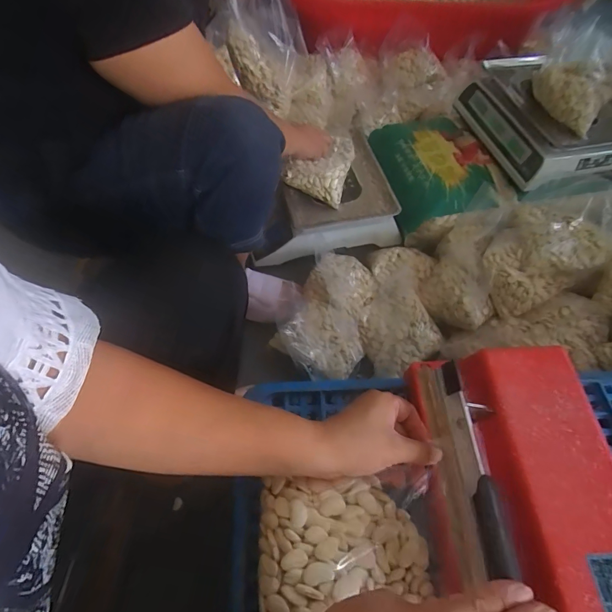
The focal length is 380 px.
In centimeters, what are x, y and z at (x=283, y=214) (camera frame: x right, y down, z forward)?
(-5.0, -20.5, 85.6)

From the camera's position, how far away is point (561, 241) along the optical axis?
2.285 ft

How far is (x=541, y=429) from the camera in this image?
1.081 feet

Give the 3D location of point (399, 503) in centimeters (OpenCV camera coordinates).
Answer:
(8.3, 17.6, 34.1)

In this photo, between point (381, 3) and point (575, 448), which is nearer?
point (575, 448)

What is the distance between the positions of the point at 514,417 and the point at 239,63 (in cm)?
81.6

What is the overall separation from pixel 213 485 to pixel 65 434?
430mm

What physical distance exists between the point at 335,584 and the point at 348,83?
4.049 ft

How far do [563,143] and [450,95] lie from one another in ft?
1.503

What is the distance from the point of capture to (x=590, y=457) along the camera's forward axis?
315 millimetres

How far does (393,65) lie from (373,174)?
48.3 cm

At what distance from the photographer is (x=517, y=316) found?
73.4 centimetres

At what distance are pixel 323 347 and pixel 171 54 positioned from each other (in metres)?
0.505

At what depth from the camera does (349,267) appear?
0.804m

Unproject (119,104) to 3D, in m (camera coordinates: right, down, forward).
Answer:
(-0.257, -0.277, 0.526)

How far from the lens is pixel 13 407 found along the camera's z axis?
21.2 centimetres

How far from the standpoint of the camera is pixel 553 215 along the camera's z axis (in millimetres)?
744

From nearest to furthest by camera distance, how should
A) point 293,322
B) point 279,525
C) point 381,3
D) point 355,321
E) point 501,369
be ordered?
1. point 279,525
2. point 501,369
3. point 293,322
4. point 355,321
5. point 381,3

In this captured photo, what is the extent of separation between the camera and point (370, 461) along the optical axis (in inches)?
12.32

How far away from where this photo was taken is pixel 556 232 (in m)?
0.722

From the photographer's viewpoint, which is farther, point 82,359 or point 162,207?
point 162,207

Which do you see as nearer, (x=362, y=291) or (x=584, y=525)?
(x=584, y=525)

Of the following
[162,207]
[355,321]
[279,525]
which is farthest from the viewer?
[355,321]
